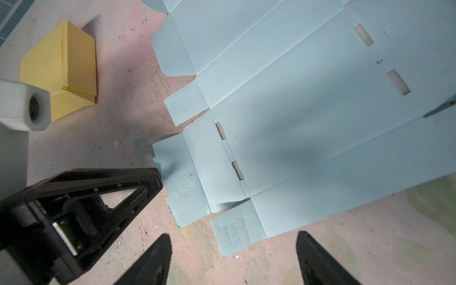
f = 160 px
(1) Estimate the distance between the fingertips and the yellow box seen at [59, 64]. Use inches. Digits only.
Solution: 13.6
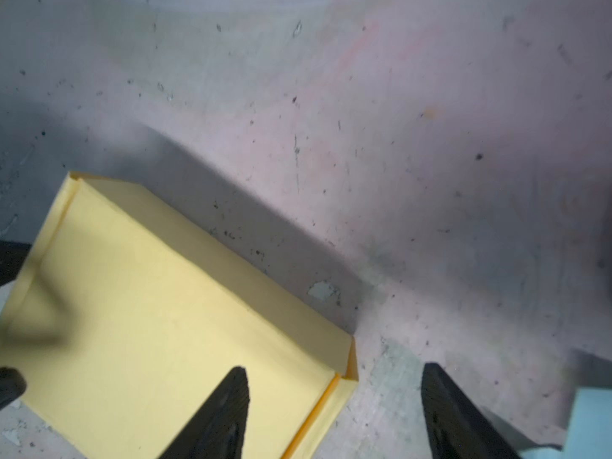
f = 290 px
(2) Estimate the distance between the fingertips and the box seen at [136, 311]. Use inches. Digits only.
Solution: 3.7
